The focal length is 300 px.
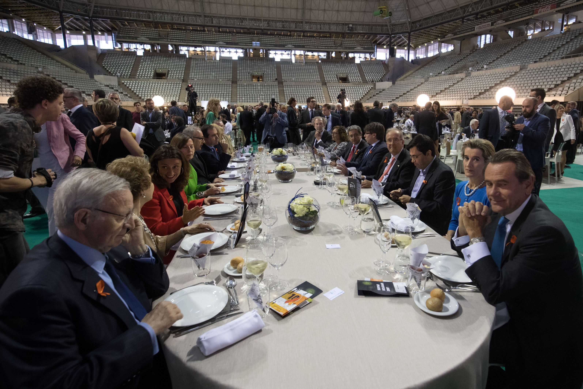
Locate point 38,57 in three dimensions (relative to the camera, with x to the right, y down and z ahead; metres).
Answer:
(-16.32, -8.83, 19.47)

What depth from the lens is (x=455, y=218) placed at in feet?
8.27

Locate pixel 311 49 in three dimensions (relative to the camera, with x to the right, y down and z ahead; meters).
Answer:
(1.98, -14.01, 29.22)

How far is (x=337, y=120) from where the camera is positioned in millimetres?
7723

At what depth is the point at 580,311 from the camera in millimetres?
1312

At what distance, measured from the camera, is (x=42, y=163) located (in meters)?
2.92

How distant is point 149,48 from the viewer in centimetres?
2817

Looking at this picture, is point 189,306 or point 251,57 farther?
point 251,57

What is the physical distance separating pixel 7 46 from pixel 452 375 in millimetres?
26600

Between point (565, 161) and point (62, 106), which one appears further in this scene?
point (565, 161)

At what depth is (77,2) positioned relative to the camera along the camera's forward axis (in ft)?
66.5

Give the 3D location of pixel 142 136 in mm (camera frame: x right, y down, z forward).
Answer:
(-3313, -1298, 6719)

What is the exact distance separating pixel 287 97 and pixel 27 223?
907 inches

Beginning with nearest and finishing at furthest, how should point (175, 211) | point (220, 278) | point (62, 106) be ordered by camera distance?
point (220, 278) < point (175, 211) < point (62, 106)

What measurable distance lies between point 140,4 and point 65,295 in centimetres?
2903

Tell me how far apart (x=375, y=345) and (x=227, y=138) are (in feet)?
17.1

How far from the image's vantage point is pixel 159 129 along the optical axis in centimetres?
690

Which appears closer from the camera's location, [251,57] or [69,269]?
[69,269]

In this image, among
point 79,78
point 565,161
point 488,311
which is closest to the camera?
point 488,311

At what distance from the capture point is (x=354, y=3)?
2481 centimetres

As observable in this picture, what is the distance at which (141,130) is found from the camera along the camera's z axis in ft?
13.9

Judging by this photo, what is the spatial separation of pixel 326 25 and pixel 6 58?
75.1 feet

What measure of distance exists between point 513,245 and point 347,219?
106cm
